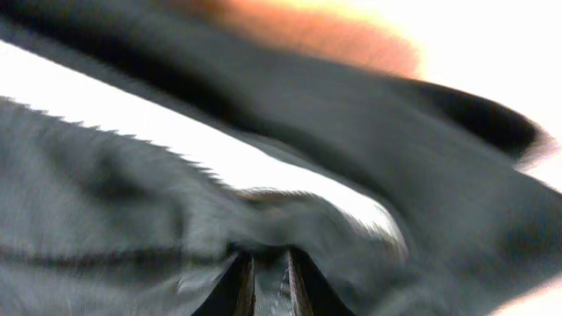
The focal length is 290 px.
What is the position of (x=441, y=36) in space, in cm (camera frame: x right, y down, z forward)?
(4.0, -3.0, 6.9)

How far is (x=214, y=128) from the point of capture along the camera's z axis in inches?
3.63

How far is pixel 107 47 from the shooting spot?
8.3 cm

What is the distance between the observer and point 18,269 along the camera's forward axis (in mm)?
126

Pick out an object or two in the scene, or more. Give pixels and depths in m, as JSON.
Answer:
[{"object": "black fabric", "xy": [132, 202], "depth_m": 0.106}, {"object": "white strip", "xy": [176, 132], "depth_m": 0.094}]

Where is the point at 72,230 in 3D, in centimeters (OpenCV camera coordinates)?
(-8.3, 2.9, 11.3)

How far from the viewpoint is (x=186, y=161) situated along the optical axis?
0.096 meters

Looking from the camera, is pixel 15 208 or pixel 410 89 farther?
pixel 15 208

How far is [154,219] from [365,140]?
0.269 feet

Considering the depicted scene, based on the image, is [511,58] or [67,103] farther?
[67,103]

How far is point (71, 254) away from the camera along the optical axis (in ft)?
0.391

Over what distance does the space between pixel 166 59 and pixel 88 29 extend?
2.3 cm

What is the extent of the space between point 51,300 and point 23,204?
55mm

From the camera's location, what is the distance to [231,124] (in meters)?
0.090

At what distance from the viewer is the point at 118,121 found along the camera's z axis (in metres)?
0.094

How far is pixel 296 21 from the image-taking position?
0.072 meters

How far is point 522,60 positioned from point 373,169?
4.6 cm
